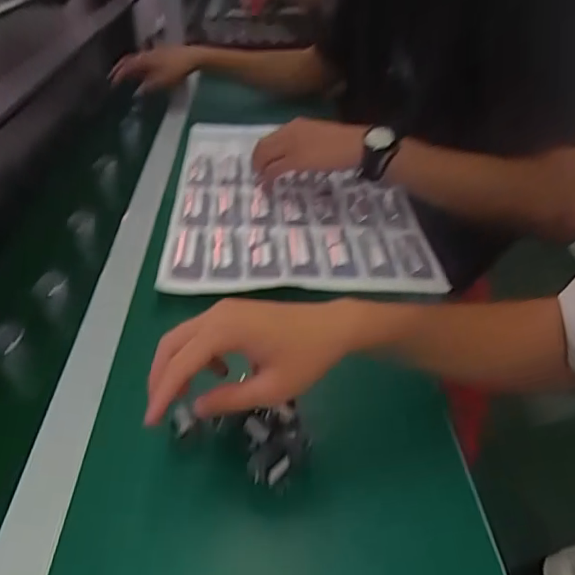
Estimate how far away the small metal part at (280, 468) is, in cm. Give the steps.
Edges: (290, 459), (267, 483)
Physical span ≈ 2.5 cm
Span in pixels = √((290 − 267)² + (483 − 459)²) = 33 px
Focal length ≈ 510 px
Distance from the camera = focal length × physical span ÷ span in pixels = 510 × 2.5 ÷ 33 = 38.6 cm
